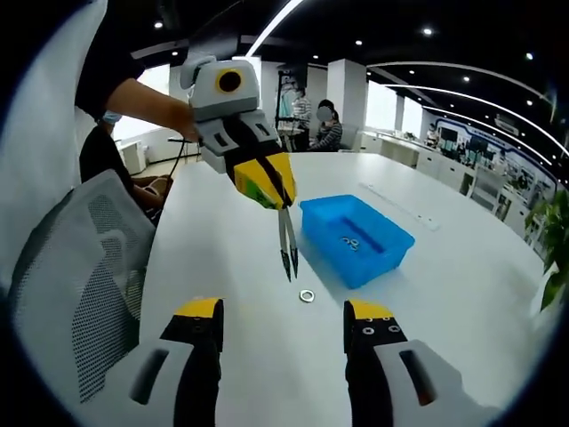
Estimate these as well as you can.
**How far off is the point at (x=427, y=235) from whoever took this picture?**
32.8 cm

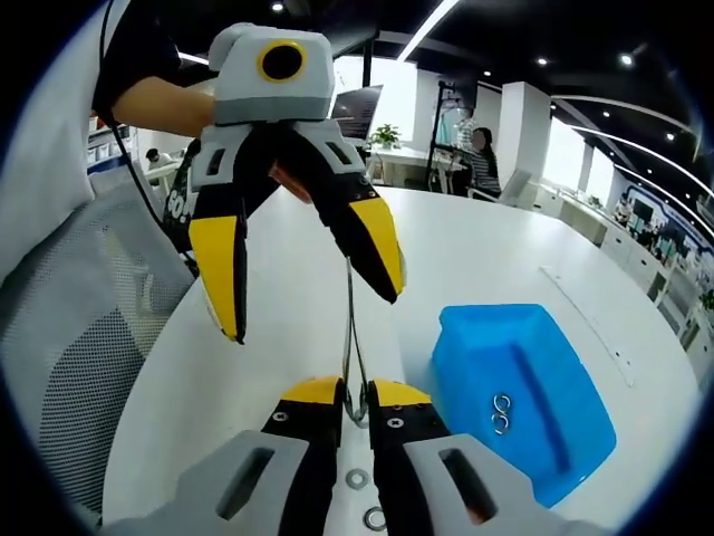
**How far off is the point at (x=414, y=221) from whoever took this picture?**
47.1 cm

